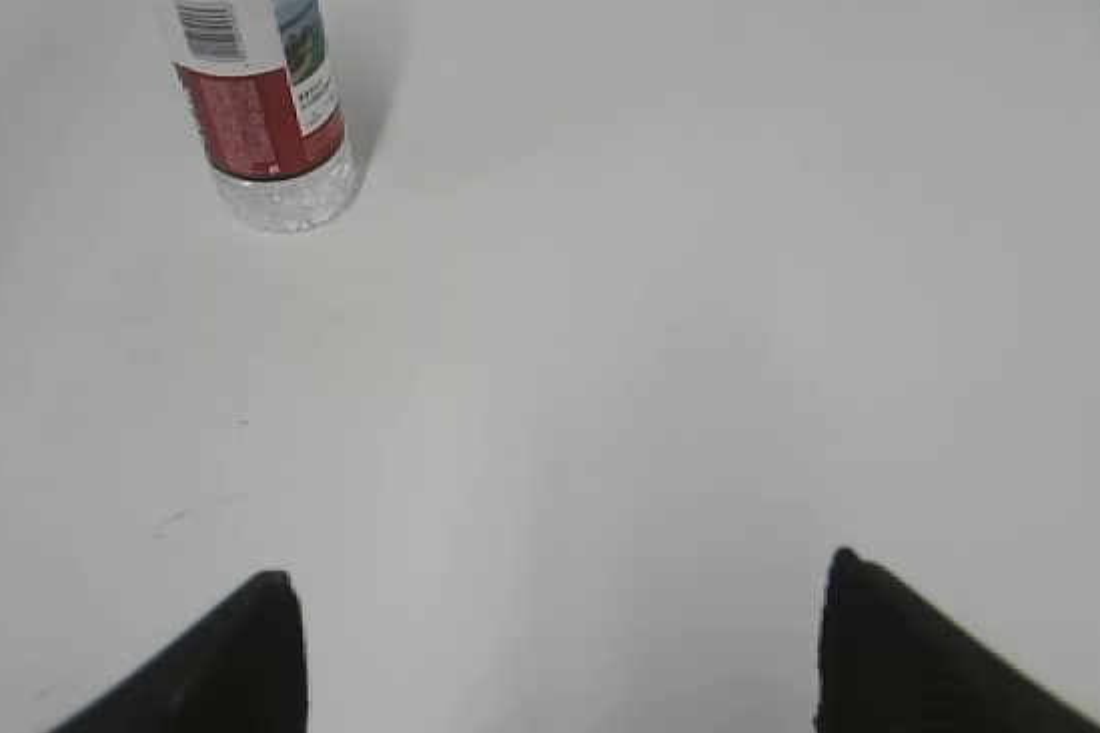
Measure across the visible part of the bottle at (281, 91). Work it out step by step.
Actual span ≈ 5.9 cm
Opposite edges: (192, 114), (332, 79)
Span in the image = sqrt((332 - 192)^2 + (114 - 79)^2) = 144 px
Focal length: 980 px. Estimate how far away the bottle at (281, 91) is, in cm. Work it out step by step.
Distance = focal length * actual span / span in the image = 980 * 5.9 / 144 = 40.2 cm
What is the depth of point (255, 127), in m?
0.410
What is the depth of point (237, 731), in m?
0.097
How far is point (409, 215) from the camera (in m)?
0.473
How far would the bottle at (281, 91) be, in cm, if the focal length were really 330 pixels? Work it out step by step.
Distance = focal length * actual span / span in the image = 330 * 5.9 / 144 = 13.5 cm
